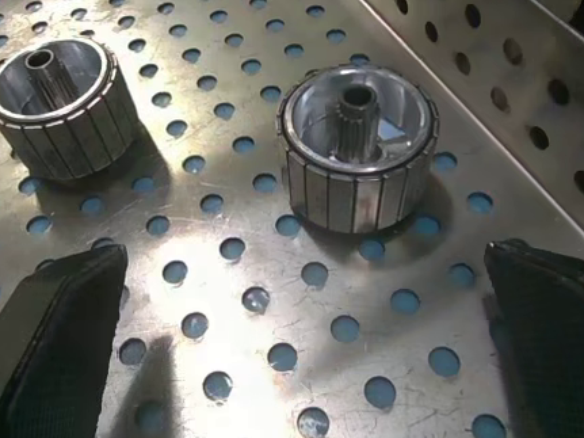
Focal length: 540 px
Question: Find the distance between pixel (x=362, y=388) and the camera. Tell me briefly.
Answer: Close to 110 mm.

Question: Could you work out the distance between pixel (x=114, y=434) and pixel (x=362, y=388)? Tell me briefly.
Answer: About 52 mm apart.

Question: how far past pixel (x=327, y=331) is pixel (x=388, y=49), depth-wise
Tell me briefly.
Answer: Depth difference is 51 mm.

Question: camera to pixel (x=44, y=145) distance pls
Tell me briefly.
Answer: The depth is 129 mm.

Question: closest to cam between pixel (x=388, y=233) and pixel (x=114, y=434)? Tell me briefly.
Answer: The closer one is pixel (x=114, y=434).

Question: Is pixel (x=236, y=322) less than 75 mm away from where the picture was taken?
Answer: No.

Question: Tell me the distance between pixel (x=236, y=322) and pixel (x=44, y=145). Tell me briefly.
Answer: They're about 66 mm apart.

